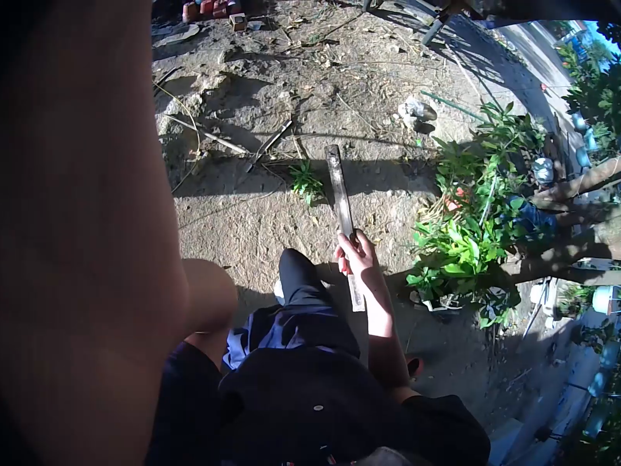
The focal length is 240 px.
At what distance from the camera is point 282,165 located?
1.50 m

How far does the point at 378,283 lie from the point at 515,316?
245.8cm

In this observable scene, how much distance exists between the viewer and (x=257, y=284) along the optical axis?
1.43 meters

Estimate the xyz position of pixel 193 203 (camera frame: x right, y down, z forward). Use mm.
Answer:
(-744, -191, 1389)

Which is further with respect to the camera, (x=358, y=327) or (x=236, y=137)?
(x=236, y=137)

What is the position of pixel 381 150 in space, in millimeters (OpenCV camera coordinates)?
(508, -608, 1617)

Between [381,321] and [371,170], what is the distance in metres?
1.34

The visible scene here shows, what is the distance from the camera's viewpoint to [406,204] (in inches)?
62.12

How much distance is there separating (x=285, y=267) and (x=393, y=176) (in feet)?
3.74

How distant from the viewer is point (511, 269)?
93.8 cm

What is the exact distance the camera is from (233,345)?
0.54 metres

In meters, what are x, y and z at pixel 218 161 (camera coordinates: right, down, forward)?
(-0.602, -0.463, 1.430)

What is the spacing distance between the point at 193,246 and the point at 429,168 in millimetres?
1800

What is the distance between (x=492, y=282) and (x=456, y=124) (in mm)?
1360

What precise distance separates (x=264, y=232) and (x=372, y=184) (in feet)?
2.55

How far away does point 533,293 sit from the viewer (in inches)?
67.37

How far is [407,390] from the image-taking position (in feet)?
1.12

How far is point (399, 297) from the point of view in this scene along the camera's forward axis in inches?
59.02

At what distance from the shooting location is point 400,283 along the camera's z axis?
1.52m
